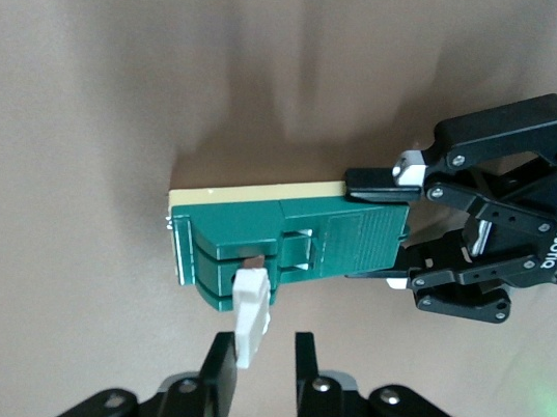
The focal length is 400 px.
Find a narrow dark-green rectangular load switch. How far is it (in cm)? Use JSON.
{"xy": [311, 233], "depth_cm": 19.7}
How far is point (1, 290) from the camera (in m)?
0.211
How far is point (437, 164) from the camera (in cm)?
18.4
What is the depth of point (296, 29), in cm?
17.1
